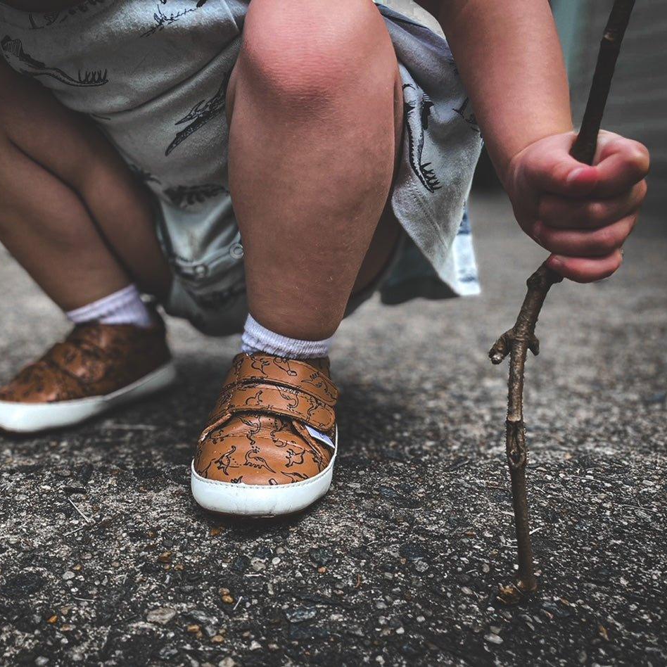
Please compare the brown leather shoe at (84, 377) and the surface at (294, 356) and say which is nearer to the camera. Tell me briefly.
The closer one is the surface at (294, 356).

Please compare the surface at (504, 41) and the white rubber sole at (72, 409) and say which is nearer to the camera. Tell me briefly.
The closer one is the surface at (504, 41).

What is the depth value of the white ankle sock at (281, 343)? Tell me briefly.
The camera is 0.485 metres from the white ankle sock at (281, 343).

Need depth of the surface at (301, 513) from the camera. Tell me briefly.
The surface at (301, 513) sits about 0.460 metres away.

Report the depth value at the surface at (112, 496). Tell me briefly.
Its depth is about 0.483 metres.

How far is the white ankle sock at (281, 343) away from the white rubber sole at (72, 409)? Tell me briefly.
roughly 0.159 metres

